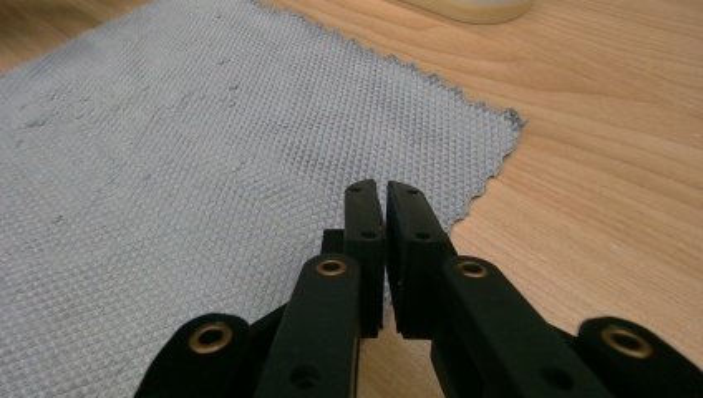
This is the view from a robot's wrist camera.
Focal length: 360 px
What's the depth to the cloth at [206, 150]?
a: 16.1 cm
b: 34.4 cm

a

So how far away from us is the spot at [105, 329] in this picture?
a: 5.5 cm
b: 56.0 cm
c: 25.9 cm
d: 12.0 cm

d

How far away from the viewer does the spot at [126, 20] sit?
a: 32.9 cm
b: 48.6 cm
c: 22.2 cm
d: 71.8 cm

c

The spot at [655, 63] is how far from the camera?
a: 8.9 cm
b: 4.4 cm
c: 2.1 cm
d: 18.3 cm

d

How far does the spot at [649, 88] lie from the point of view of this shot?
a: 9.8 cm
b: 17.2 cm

b

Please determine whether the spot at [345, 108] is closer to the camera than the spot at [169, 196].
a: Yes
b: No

b

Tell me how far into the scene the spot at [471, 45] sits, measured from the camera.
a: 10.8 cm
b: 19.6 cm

b

